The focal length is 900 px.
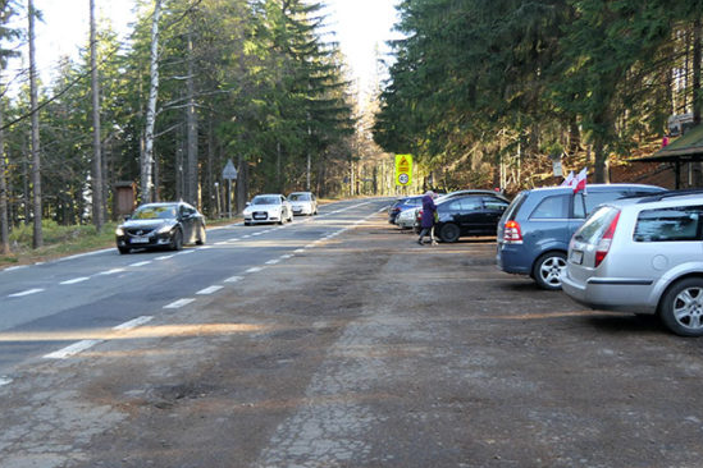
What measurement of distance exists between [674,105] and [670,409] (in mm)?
20973

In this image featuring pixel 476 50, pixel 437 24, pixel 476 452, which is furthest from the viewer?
pixel 437 24

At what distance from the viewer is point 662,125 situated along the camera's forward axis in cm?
2540

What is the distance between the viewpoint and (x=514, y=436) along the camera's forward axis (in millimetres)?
6235

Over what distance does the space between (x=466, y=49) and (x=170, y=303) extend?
2136 cm

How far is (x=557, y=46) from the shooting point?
32100mm

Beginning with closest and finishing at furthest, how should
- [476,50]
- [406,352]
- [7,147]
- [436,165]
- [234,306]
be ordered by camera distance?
1. [406,352]
2. [234,306]
3. [476,50]
4. [7,147]
5. [436,165]

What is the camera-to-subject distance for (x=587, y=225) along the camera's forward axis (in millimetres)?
11672

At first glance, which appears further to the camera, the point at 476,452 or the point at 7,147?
the point at 7,147

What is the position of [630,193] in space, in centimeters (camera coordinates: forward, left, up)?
(1597, -485, 68)

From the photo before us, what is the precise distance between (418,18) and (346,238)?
51.5 ft

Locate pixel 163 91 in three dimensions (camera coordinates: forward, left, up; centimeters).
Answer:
(6171, 1273, 957)

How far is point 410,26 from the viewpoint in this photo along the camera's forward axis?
53.9 m

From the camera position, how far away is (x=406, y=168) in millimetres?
63425

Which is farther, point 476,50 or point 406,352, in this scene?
point 476,50

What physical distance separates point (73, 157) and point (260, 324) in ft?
110

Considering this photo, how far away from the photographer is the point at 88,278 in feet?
64.5

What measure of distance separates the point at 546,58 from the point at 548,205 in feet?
58.7

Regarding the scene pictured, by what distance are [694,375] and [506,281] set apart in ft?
30.4

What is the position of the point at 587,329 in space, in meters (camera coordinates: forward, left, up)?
(11.40, -2.97, -1.21)

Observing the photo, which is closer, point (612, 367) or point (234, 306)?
point (612, 367)

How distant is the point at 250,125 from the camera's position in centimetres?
6727

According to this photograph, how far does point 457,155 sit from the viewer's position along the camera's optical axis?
55.9 metres
